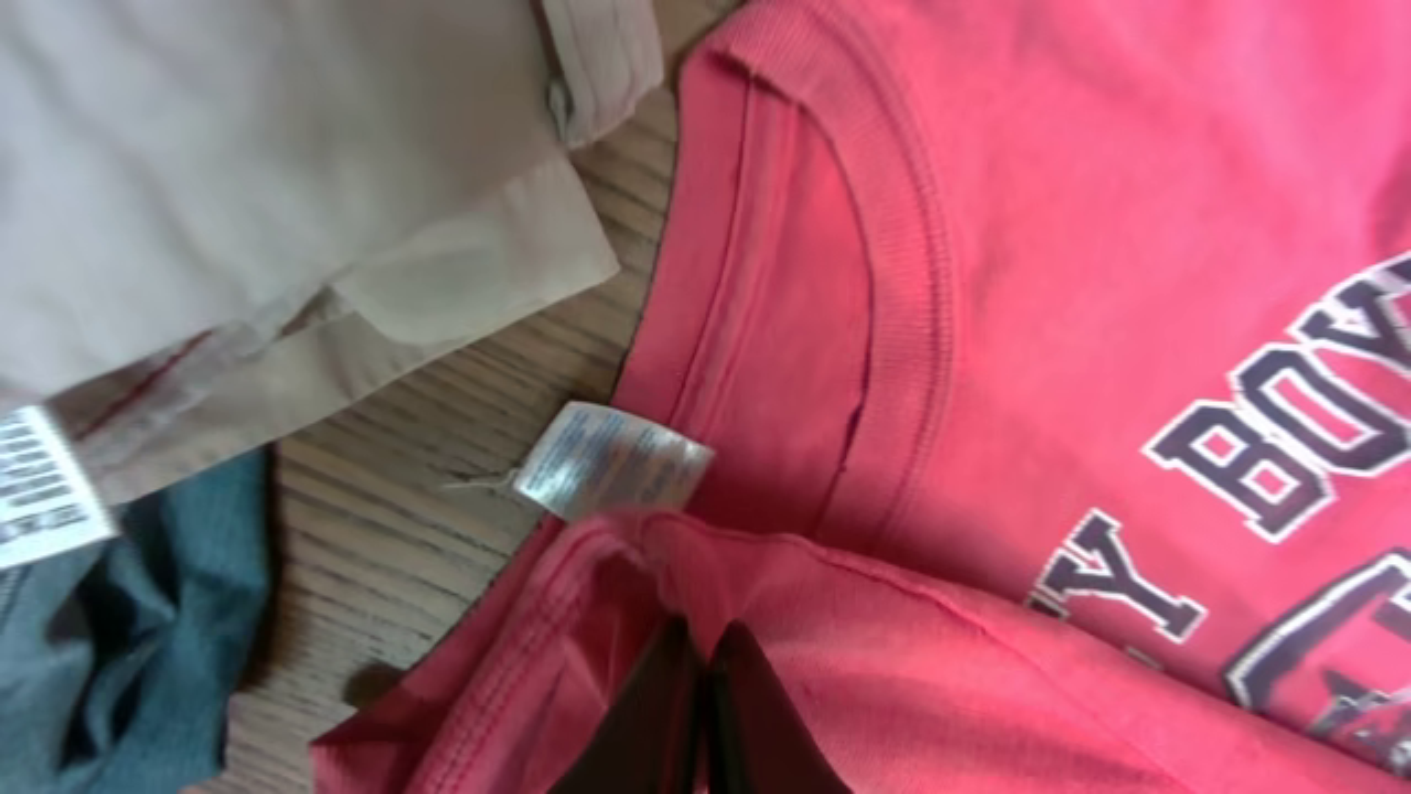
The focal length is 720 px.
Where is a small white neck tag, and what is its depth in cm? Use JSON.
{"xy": [609, 462], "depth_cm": 16.3}
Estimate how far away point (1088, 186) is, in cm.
16.2
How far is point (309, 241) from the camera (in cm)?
8.1
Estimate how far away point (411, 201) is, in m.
0.08
